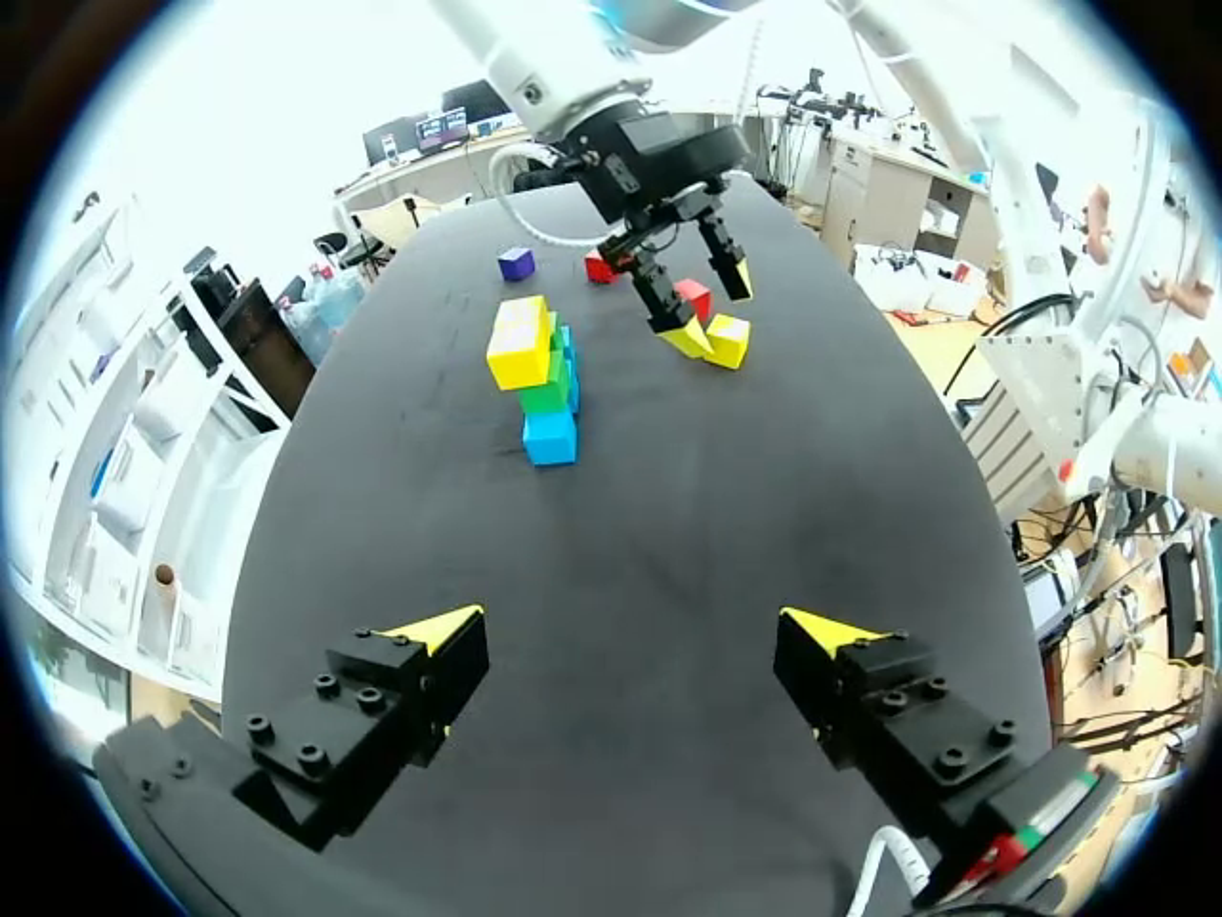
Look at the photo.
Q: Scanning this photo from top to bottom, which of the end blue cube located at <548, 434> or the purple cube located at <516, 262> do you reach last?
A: the end blue cube
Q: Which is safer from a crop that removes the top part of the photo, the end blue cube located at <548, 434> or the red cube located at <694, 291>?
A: the end blue cube
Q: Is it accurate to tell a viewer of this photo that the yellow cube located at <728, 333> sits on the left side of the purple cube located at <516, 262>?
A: no
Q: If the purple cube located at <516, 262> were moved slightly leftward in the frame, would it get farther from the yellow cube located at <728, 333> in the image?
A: yes
